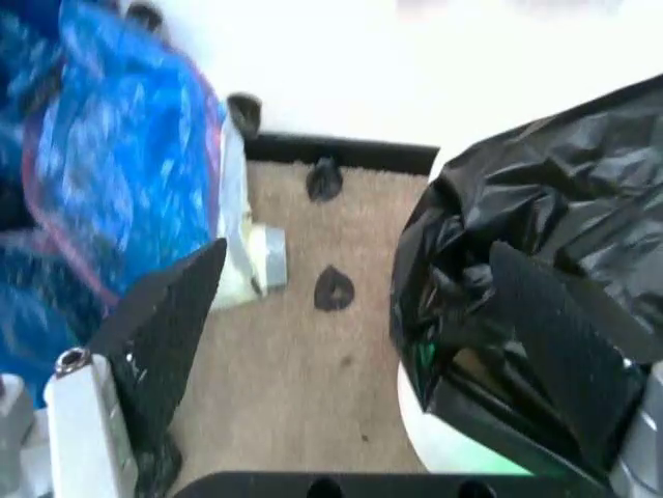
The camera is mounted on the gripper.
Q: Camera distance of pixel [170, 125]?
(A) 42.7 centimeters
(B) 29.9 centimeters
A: A
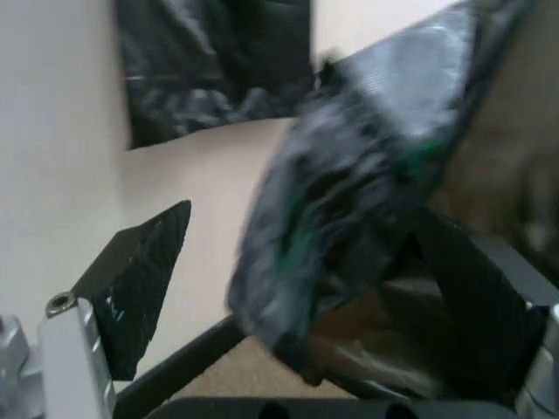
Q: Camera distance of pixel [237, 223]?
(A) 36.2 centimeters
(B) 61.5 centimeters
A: B
